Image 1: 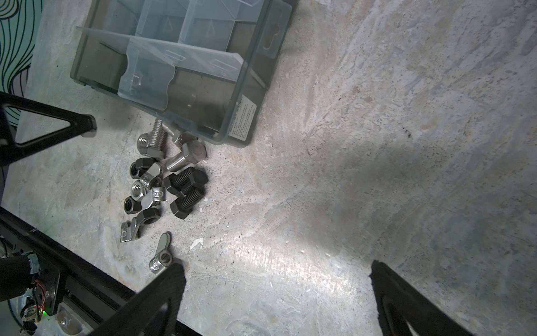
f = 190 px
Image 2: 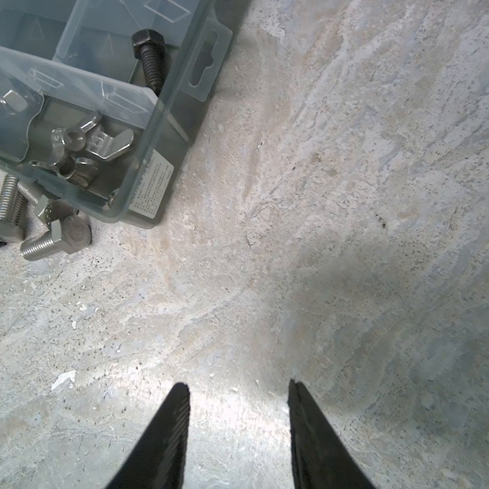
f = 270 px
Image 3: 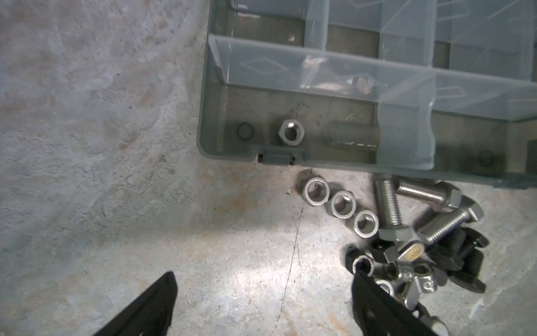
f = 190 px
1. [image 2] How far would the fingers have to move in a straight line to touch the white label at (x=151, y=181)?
0.118 m
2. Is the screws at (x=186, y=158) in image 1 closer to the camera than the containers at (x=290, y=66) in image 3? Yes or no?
no
